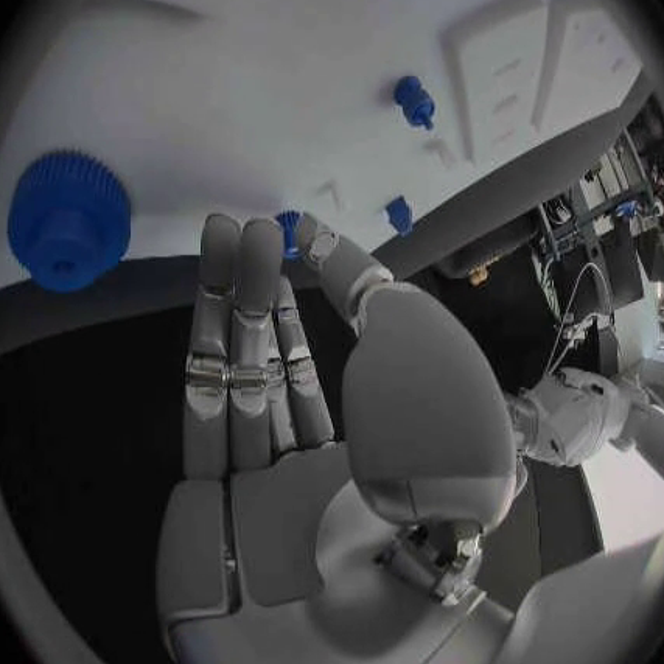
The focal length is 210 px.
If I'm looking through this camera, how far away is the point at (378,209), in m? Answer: 0.167 meters.
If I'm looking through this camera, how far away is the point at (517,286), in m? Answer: 1.940 meters.
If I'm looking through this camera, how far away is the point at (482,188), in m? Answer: 0.199 meters.
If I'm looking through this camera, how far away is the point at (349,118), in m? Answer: 0.077 meters.
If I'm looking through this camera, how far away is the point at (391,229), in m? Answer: 0.220 meters.
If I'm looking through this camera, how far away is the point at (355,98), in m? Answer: 0.068 meters.
